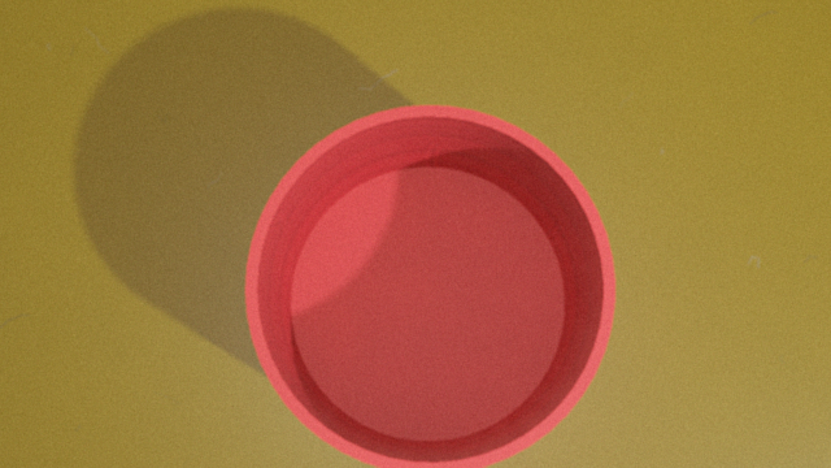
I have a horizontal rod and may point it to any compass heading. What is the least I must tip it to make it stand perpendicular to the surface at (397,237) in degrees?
90
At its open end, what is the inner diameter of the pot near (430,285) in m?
0.102
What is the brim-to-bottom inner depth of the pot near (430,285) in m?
0.073
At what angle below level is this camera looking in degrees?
83
